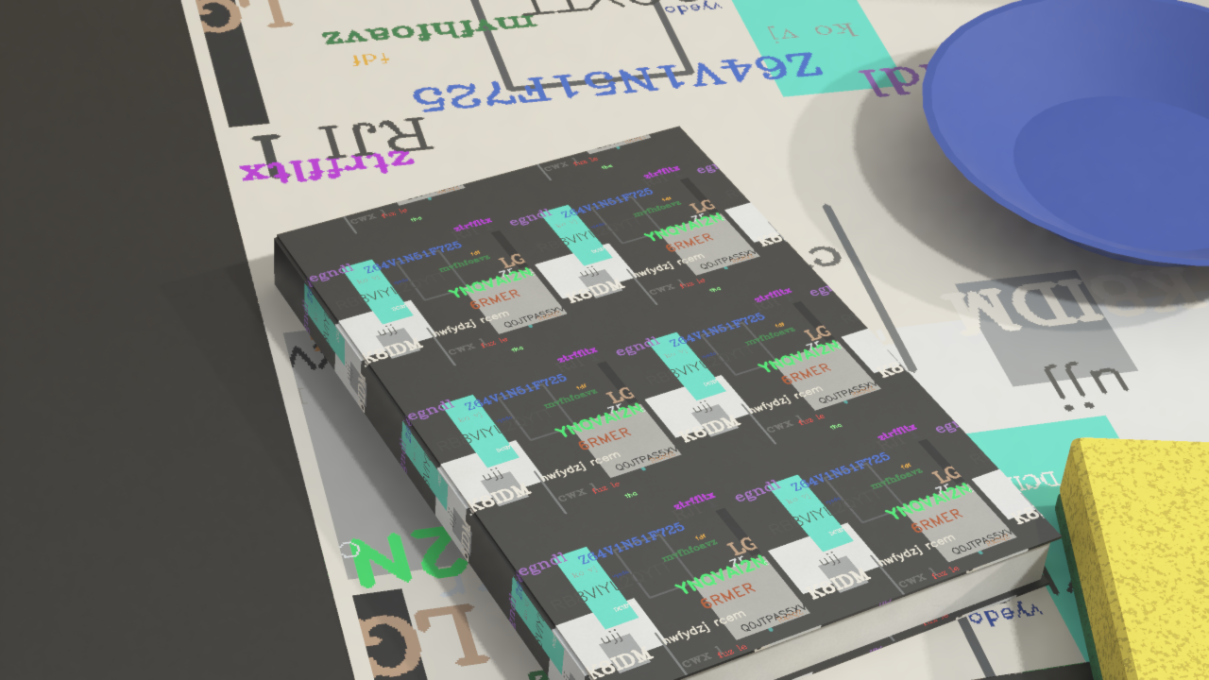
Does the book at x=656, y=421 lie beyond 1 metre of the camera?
No

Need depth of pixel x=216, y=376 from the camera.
Approx. 0.746 metres

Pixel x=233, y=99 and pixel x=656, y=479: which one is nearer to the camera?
Pixel x=656, y=479

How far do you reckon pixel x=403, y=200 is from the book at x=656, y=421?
Approx. 0.119 metres

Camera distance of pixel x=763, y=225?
Approx. 0.788 metres

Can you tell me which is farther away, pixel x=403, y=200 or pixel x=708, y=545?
Pixel x=403, y=200

